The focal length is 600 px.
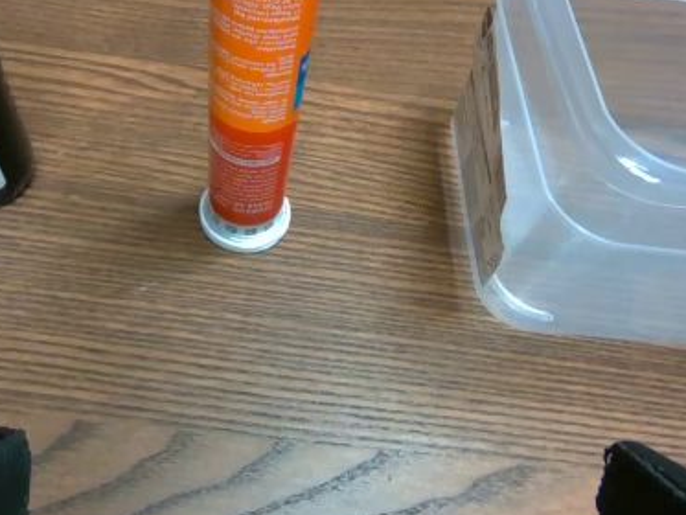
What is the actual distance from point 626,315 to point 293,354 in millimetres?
122

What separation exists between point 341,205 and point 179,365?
0.296 ft

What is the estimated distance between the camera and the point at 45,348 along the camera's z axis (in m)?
0.188

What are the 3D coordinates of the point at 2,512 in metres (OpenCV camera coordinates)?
(-0.051, 0.038, 0.086)

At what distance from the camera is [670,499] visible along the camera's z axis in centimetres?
7.9

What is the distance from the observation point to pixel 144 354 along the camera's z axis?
0.194m

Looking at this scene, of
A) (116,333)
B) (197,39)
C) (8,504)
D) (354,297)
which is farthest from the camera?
(197,39)

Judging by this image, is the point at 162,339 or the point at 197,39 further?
the point at 197,39

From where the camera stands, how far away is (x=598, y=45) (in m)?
0.276

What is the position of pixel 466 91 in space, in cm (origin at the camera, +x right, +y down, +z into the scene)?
(5.1, -6.9, 25.0)

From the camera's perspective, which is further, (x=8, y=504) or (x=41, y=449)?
(x=41, y=449)

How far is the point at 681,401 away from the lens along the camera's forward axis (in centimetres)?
22.3

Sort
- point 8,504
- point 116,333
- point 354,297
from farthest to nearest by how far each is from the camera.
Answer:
point 354,297 → point 116,333 → point 8,504

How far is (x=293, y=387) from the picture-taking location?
0.197 metres

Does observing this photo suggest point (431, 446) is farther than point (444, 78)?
No

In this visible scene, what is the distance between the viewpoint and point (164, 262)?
212mm

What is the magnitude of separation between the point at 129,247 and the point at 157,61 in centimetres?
9.9

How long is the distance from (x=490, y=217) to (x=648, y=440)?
0.314ft

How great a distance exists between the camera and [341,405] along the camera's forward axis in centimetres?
19.8

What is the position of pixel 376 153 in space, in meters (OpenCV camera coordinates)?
(0.014, -0.045, 0.258)

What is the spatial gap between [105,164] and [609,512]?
0.205 meters

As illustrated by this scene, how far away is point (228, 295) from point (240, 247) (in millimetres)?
19

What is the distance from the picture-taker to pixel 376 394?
20.2 centimetres
